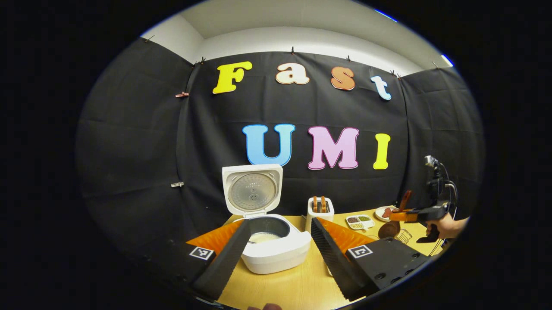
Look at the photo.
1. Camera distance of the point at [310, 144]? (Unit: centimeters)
82.6
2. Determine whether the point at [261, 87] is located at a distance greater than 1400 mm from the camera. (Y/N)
N
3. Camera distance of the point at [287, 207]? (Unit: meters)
0.872
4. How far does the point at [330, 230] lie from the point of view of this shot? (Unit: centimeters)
10.4
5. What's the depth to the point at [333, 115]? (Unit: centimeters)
79.7
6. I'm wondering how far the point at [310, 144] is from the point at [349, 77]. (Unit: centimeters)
68.3
